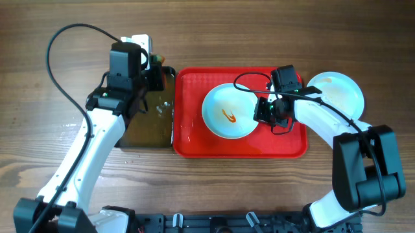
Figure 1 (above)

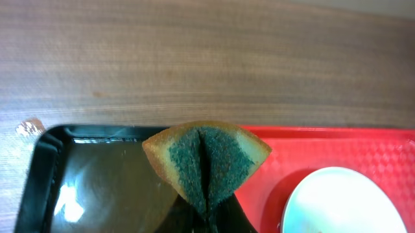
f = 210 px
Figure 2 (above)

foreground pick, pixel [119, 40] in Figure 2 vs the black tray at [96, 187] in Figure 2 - The black tray at [96, 187] in Figure 2
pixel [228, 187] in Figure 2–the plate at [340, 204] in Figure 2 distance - 300 mm
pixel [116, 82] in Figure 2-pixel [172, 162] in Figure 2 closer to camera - Pixel [172, 162] in Figure 2
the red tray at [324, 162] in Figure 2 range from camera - 317 mm
